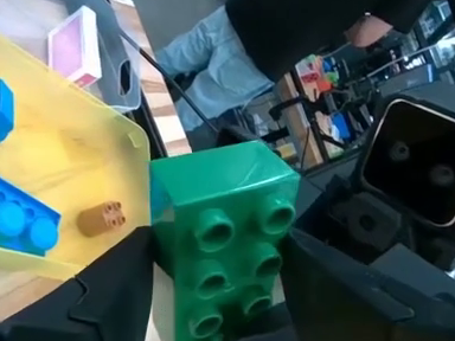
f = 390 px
Reading the image from left to right, which do you come to first, the pink card near 72,38 or the green brick near 225,188?
the pink card

In top-left-origin pixel coordinates, is the y of the green brick near 225,188 minus the y of the pink card near 72,38 positive or negative?
positive

Treated as a south-up map, would the green brick near 225,188 lie to the north of the pink card near 72,38?
yes

Counting items across the picture from one side, which side, left or right, should you count from for the pink card near 72,38 to be counted before the green brick near 225,188?
left

